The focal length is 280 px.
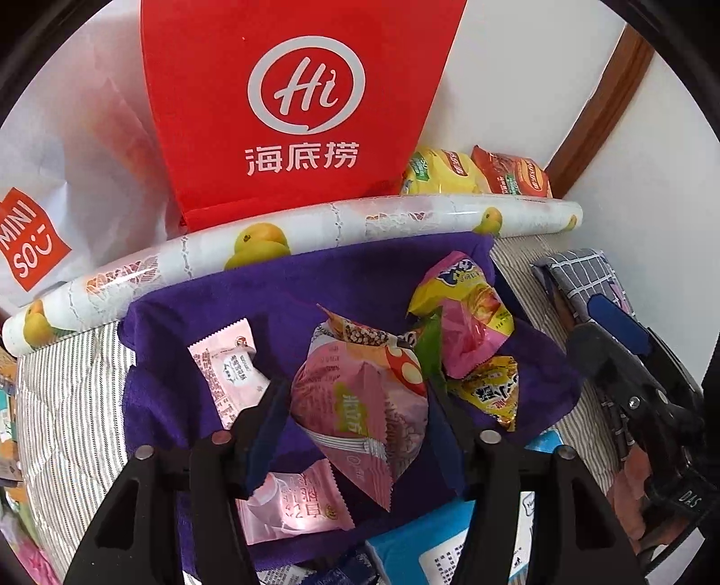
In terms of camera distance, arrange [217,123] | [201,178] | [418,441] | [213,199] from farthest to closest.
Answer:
[213,199] > [201,178] > [217,123] > [418,441]

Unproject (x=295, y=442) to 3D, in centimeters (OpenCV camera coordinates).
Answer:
(-4.1, 9.0, 17.4)

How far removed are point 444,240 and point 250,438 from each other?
0.247m

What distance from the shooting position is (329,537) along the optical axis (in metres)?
0.124

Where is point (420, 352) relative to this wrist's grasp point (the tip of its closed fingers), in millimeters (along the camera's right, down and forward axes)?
(41, -10, 39)

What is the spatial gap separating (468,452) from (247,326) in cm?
16.7

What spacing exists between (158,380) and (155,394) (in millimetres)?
11

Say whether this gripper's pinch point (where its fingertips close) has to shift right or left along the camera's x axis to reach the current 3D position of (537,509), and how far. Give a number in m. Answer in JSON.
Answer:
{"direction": "right", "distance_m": 0.056}

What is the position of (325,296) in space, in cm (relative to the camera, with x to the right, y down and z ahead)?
(-2.5, -1.4, 23.3)

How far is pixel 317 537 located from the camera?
0.124 m

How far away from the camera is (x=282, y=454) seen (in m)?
0.169

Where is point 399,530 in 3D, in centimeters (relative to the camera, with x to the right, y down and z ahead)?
(2.4, 12.0, 11.7)

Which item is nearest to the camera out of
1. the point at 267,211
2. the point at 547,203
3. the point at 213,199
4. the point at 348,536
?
the point at 348,536

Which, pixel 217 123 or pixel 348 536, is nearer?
pixel 348 536

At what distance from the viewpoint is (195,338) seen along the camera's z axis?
18.9 cm

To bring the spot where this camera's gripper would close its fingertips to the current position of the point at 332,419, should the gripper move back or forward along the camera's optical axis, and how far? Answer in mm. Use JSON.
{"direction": "back", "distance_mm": 32}

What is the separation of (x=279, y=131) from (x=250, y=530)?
0.889ft

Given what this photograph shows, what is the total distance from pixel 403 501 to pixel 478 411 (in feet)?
0.315

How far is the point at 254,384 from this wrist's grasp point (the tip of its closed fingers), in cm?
8.1

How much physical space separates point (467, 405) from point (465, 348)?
0.050 metres

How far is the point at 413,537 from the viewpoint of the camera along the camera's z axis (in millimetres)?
110

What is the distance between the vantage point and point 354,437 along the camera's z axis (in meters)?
0.093

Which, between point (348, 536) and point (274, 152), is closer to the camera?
point (348, 536)

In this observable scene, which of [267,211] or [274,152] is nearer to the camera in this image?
[274,152]

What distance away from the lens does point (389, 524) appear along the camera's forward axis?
129mm

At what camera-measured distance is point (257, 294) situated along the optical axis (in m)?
0.211

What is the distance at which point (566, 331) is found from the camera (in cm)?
28.0
